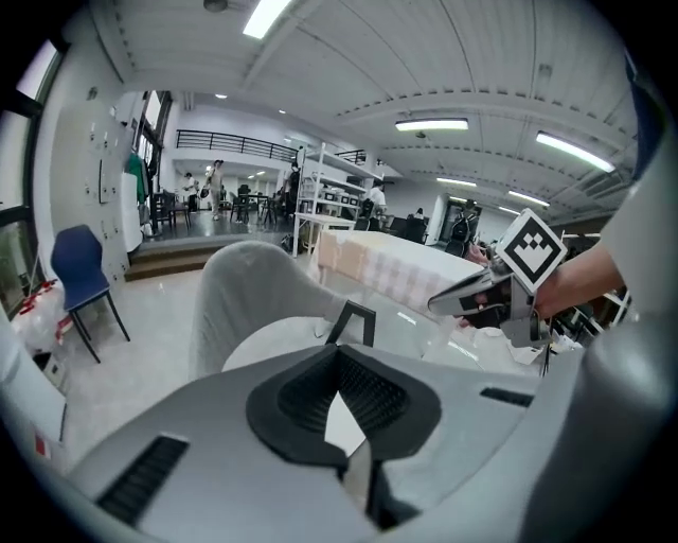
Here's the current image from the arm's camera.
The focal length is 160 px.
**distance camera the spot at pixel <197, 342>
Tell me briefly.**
About 10.0 inches from the camera.

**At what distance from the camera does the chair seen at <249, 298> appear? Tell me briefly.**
Depth: 16.8 inches.

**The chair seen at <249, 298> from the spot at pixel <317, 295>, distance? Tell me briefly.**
8.7 inches

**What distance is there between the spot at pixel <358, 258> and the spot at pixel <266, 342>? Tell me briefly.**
Looks like 35.0 inches.

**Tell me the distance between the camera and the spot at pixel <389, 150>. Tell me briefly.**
143.2 inches or so.

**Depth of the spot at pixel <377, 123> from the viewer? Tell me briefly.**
I'd estimate 100.0 inches.

